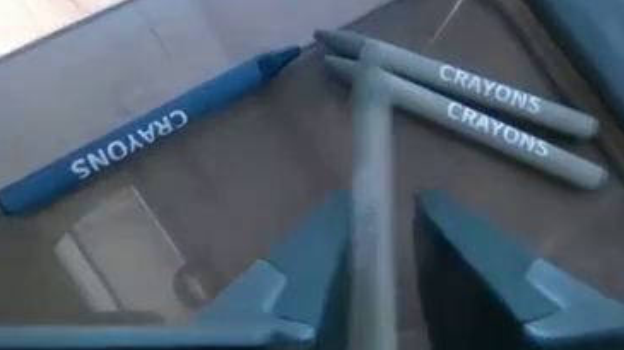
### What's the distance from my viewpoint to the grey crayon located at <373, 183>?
156 mm.

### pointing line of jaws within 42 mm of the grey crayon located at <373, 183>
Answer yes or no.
Yes.

